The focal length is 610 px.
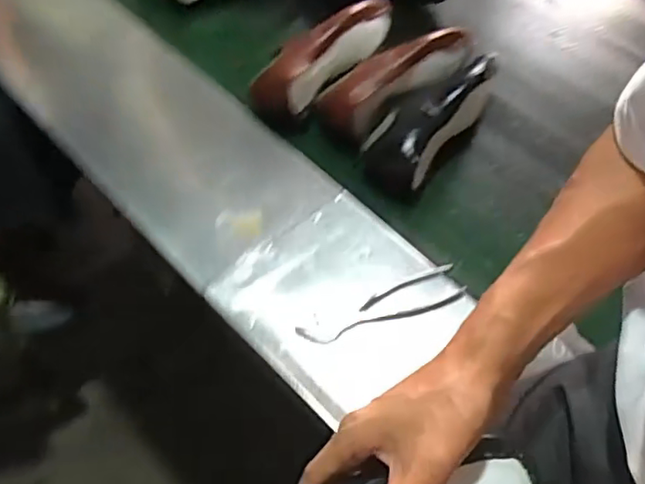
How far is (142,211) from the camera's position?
0.793 meters

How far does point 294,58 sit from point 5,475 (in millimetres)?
1030

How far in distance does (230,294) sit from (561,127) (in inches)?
21.58

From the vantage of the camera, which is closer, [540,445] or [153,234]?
[540,445]

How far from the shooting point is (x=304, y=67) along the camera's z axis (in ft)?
2.884

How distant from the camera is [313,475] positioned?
0.381m

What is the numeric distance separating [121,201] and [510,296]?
0.590m

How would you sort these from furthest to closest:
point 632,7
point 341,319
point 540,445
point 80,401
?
point 80,401, point 632,7, point 341,319, point 540,445

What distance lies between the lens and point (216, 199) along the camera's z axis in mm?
805

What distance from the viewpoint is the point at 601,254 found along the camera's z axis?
1.231ft

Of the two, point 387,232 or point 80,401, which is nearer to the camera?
point 387,232

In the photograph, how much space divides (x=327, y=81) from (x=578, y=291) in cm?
59.9

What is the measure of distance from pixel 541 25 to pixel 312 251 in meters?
0.674

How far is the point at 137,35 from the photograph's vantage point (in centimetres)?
107.3

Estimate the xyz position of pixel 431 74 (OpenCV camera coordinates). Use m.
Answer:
(0.165, -0.246, 0.912)

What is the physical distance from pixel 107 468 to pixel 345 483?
3.623 ft

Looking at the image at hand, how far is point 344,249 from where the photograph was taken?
751 millimetres

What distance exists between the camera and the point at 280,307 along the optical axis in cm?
71.2

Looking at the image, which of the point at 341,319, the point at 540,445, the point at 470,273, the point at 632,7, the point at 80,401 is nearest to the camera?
the point at 540,445

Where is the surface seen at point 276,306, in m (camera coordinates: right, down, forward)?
(-0.051, 0.077, 0.716)

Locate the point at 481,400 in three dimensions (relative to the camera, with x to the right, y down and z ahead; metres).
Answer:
(0.093, 0.092, 0.343)

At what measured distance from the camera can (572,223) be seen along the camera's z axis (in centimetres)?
38.1
